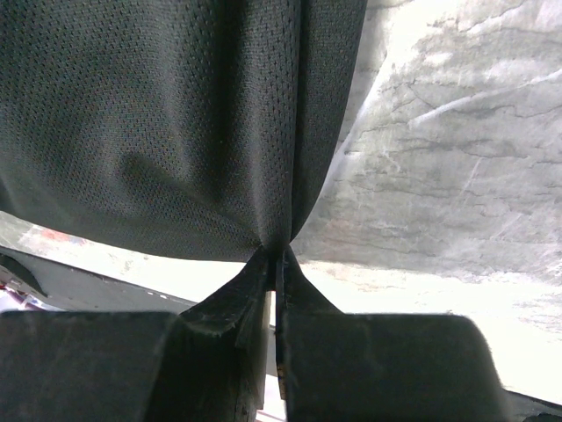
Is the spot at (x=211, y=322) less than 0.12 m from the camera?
Yes.

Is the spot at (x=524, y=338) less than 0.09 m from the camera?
No.

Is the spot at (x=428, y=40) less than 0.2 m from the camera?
Yes.

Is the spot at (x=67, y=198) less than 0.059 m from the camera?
No.

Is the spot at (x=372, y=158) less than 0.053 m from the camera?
No.

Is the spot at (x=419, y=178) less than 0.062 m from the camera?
No.

